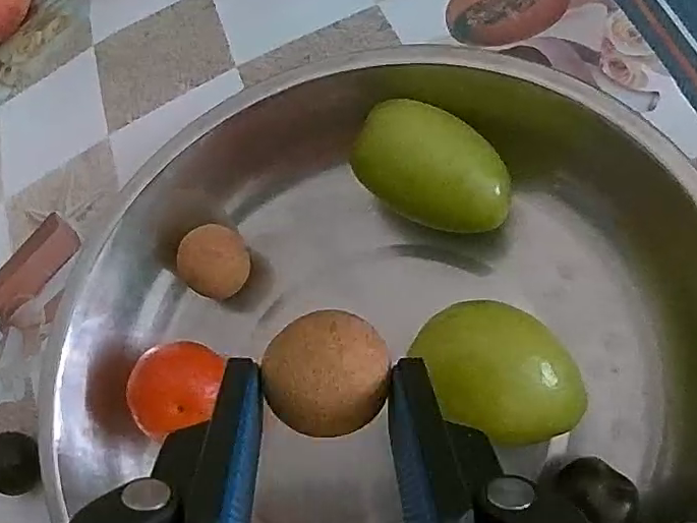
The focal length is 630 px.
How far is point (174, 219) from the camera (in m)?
0.227
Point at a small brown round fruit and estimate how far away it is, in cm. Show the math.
Position in the image: (329, 360)
Opposite edges: (264, 382), (389, 364)
Apparent span = √((389 - 264)² + (382 - 364)²) = 126 px
Actual span ≈ 2.4 cm
Depth = focal length × actual span / apparent span = 630 × 2.4 / 126 = 12.0 cm
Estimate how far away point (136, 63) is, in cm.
28.6
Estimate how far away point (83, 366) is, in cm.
21.0
